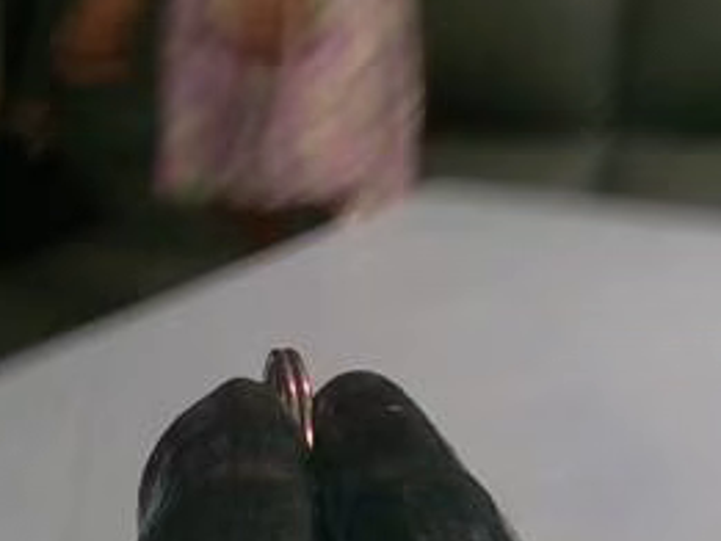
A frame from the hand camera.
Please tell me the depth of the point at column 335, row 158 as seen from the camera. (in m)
I'd say 1.127 meters.
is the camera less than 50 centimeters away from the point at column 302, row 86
No
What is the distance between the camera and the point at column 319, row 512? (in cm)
That's 7.5 centimeters.
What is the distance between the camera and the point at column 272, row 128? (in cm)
Somewhere near 112.7 centimeters.
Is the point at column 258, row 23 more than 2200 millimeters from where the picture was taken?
No
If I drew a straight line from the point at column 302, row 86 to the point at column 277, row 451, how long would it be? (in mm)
Close to 1056 millimeters.
